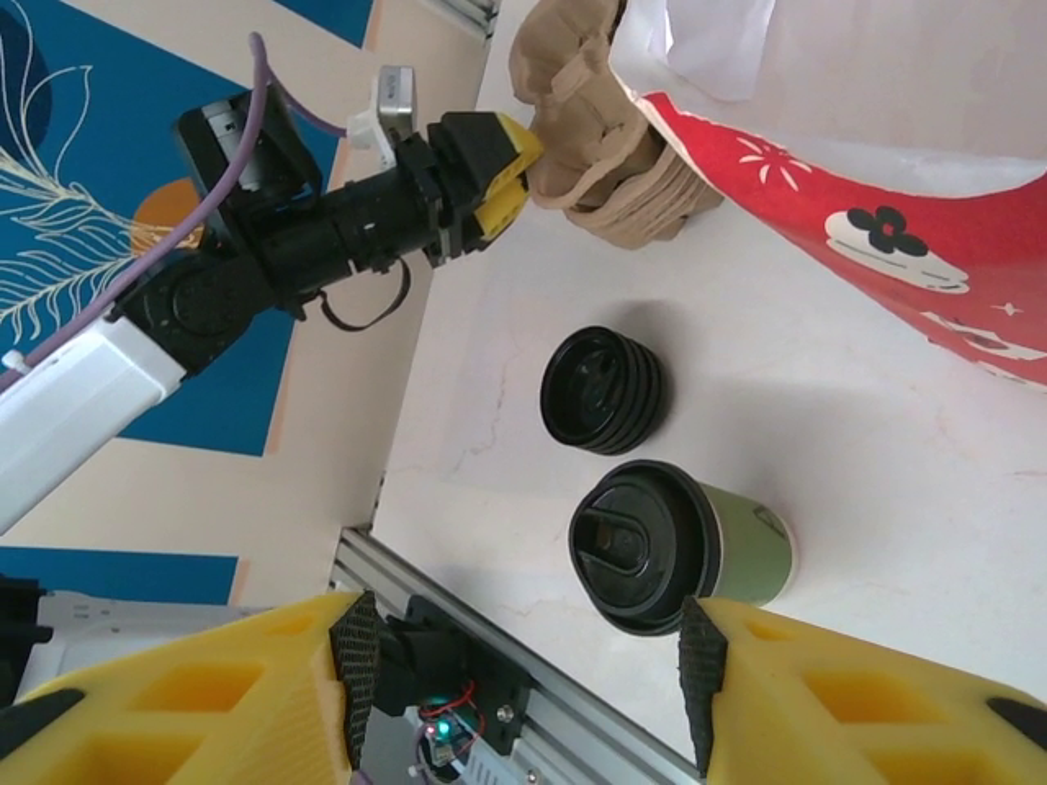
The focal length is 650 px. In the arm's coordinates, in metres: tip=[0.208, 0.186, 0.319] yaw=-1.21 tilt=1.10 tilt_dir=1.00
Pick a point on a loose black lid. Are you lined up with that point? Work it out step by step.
Loose black lid: at (602, 391)
Spot straight below the gripper: right of the picture
Error right in the picture ≈ -0.227 m
Error up in the picture ≈ 0.157 m
Picture right, in the arm's axes = (cos(yaw), sin(yaw)) = (cos(-1.21), sin(-1.21)) = (0.353, -0.936)
Picture up, in the arm's axes = (-sin(yaw), cos(yaw)) = (0.936, 0.353)
Move = error right · picture right + error up · picture up = -0.227 · (0.353, -0.936) + 0.157 · (0.936, 0.353) = (0.067, 0.268) m
New position = tip + move = (0.208, 0.186) + (0.067, 0.268) = (0.275, 0.454) m
Length of the move = √(0.067² + 0.268²) = 0.276 m
Lined up (within 0.02 m)? 0.276 ≥ 0.02, so no
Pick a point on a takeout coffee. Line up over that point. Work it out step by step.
Takeout coffee: at (679, 547)
Spot straight below the gripper: right of the picture
Error right in the picture ≈ -0.113 m
Error up in the picture ≈ 0.033 m
Picture right, in the arm's axes = (cos(yaw), sin(yaw)) = (cos(-1.21), sin(-1.21)) = (0.353, -0.936)
Picture up, in the arm's axes = (-sin(yaw), cos(yaw)) = (0.936, 0.353)
Move = error right · picture right + error up · picture up = -0.113 · (0.353, -0.936) + 0.033 · (0.936, 0.353) = (-0.009, 0.117) m
New position = tip + move = (0.208, 0.186) + (-0.009, 0.117) = (0.199, 0.303) m
Length of the move = √((-0.009)² + 0.117²) = 0.117 m
Already lined up (within 0.02 m)? 0.117 ≥ 0.02, so no
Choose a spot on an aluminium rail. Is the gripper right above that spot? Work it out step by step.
Aluminium rail: at (593, 707)
Spot straight below the gripper: right of the picture
Error right in the picture ≈ -0.290 m
Error up in the picture ≈ -0.063 m
Picture right, in the arm's axes = (cos(yaw), sin(yaw)) = (cos(-1.21), sin(-1.21)) = (0.353, -0.936)
Picture up, in the arm's axes = (-sin(yaw), cos(yaw)) = (0.936, 0.353)
Move = error right · picture right + error up · picture up = -0.290 · (0.353, -0.936) + (-0.063) · (0.936, 0.353) = (-0.161, 0.249) m
New position = tip + move = (0.208, 0.186) + (-0.161, 0.249) = (0.047, 0.435) m
Length of the move = √((-0.161)² + 0.249²) = 0.297 m
Lined up (within 0.02 m)? 0.297 ≥ 0.02, so no
